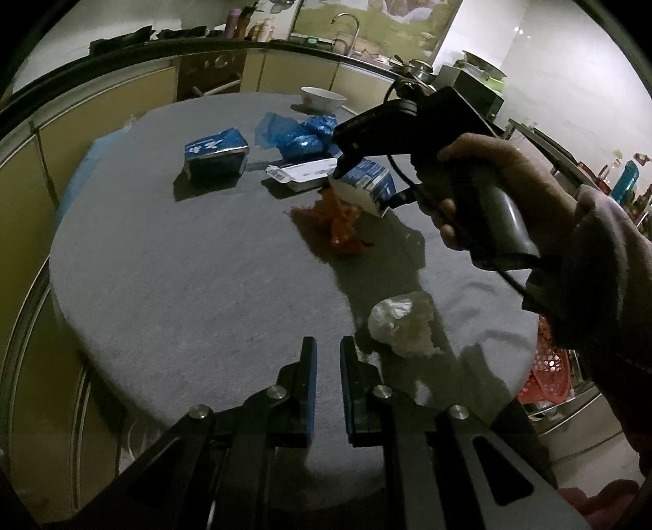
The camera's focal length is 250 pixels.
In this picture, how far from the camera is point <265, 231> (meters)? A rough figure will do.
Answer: 0.23
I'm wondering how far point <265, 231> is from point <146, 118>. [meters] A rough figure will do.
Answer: 0.43
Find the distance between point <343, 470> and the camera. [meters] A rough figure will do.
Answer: 0.13
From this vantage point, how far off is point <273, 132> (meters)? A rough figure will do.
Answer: 0.26
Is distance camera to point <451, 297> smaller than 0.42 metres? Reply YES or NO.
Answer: YES
